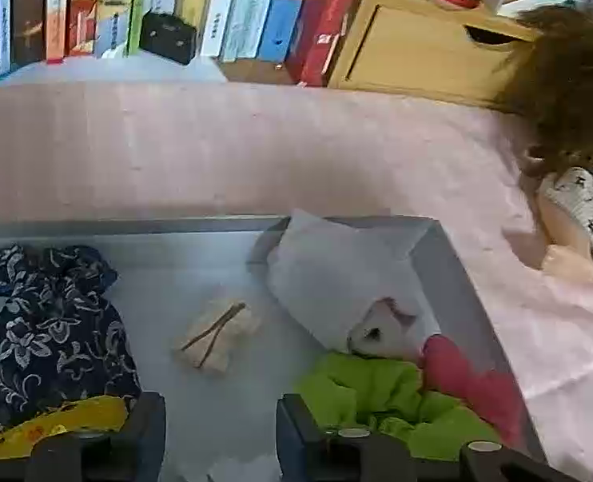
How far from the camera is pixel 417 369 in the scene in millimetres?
261

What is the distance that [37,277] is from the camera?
0.785 feet

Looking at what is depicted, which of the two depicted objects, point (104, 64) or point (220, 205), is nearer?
point (220, 205)

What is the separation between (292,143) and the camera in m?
0.390

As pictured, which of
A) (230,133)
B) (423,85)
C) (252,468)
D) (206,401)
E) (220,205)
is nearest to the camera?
(252,468)

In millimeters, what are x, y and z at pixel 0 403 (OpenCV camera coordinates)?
(-111, 61, 200)

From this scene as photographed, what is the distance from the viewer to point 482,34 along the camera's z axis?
17.76 inches

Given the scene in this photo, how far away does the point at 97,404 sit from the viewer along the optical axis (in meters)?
0.179

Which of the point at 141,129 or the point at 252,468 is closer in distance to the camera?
the point at 252,468

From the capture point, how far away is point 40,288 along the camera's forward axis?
0.767ft

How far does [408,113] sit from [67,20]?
10.32 inches

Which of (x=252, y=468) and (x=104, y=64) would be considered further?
(x=104, y=64)

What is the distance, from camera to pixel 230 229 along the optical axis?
0.292 meters

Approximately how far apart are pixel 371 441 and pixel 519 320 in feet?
0.935

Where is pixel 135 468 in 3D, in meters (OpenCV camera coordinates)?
(-0.027, 0.038, 0.093)

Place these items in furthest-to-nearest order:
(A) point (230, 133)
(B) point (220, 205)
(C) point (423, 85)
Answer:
(C) point (423, 85) → (A) point (230, 133) → (B) point (220, 205)

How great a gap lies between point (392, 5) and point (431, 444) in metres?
0.310

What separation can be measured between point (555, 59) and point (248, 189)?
0.276m

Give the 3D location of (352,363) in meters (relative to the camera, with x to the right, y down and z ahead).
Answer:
(0.025, 0.052, 0.253)

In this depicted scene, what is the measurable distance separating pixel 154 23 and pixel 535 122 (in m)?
0.313

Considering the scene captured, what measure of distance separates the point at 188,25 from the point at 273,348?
25.3 centimetres

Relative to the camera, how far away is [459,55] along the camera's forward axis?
45.4 centimetres

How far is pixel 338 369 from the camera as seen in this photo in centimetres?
24.9
